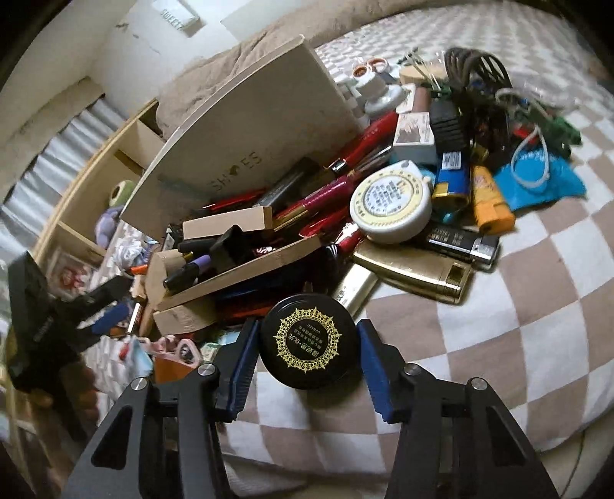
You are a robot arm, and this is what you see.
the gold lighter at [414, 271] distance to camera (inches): 5
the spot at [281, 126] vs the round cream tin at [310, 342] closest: round cream tin at [310, 342]
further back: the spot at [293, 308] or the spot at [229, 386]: spot at [293, 308]
